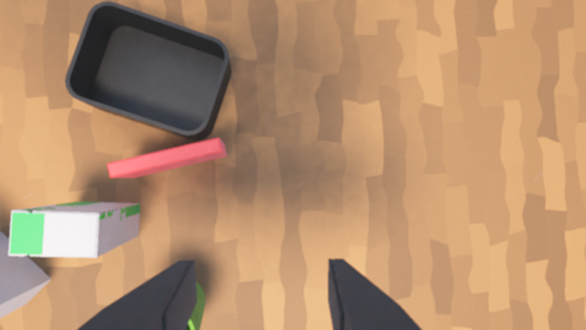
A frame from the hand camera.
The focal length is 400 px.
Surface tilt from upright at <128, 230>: 0 deg
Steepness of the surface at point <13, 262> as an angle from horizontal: 90 deg
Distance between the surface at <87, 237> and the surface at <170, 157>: 5 cm
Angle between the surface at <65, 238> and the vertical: 90 deg
